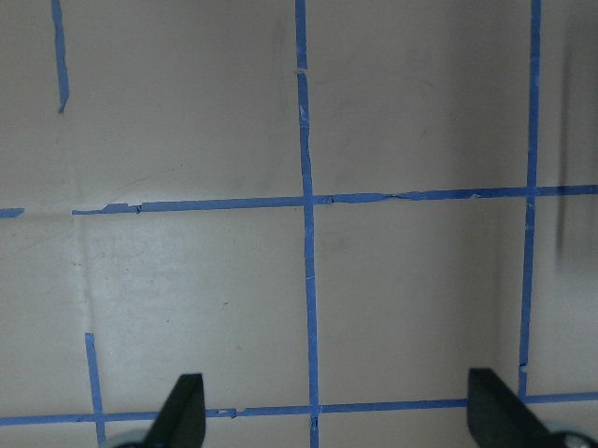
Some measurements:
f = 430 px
The surface at x=487, y=419 vs the surface at x=315, y=290: is the first one farther from the camera? Reply YES or NO. NO
Find the depth of the surface at x=110, y=72. (Unit: m) 0.433 meters
Roughly how far is the surface at x=360, y=224 from the surface at x=280, y=333 in the actual scene? (Unit: m) 0.149 meters
Compute the depth of the surface at x=360, y=224 in camera coordinates. (Unit: m) 0.460 meters
Estimate, in the real 3D scene, the distance from the surface at x=362, y=166 to the surface at x=487, y=419. (Unit: m) 0.341 meters
Depth to the surface at x=448, y=147, please. (Unit: m) 0.448 meters
Give the depth of the surface at x=280, y=333 relative to the camera. (Unit: m) 0.477 meters
